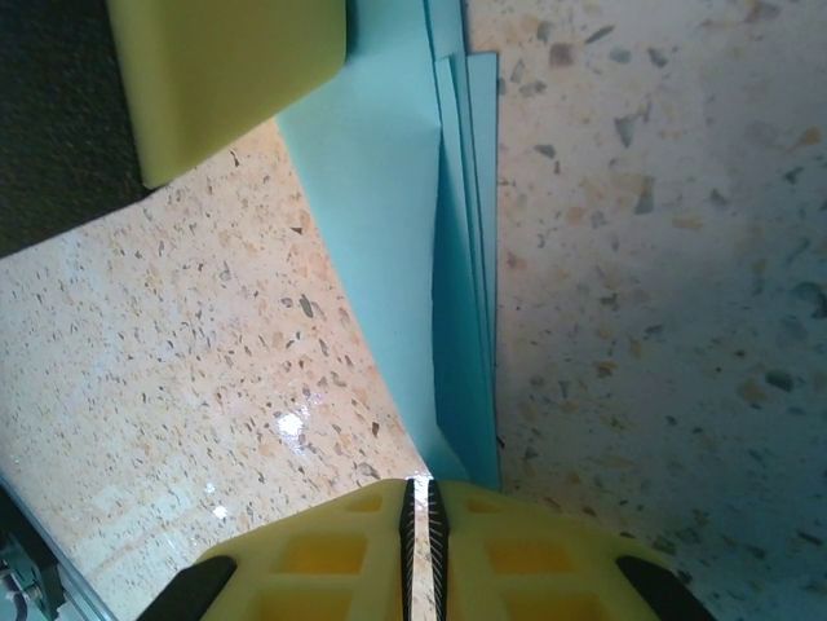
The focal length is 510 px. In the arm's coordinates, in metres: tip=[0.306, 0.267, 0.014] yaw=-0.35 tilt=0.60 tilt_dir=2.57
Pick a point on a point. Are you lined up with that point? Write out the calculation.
Point: pixel (389, 194)
Where the gripper would land if lowered straight down: (441, 484)
Error right in the image: about -0.010 m
Error up in the image: about 0.055 m
Image right, in the arm's axes = (cos(yaw), sin(yaw)) = (cos(-0.35), sin(-0.35)) = (0.939, -0.343)
Image up, in the arm's axes = (-sin(yaw), cos(yaw)) = (0.343, 0.939)
Move = error right * image right + error up * image up = -0.010 * (0.939, -0.343) + 0.055 * (0.343, 0.939) = (0.009, 0.055) m
Goal = tip + move = (0.306, 0.267) + (0.009, 0.055) = (0.315, 0.322) m
Length of the move = sqrt(0.009^2 + 0.055^2) = 0.056 m
Lined up (within 0.02 m)? 0.056 >= 0.02, so no
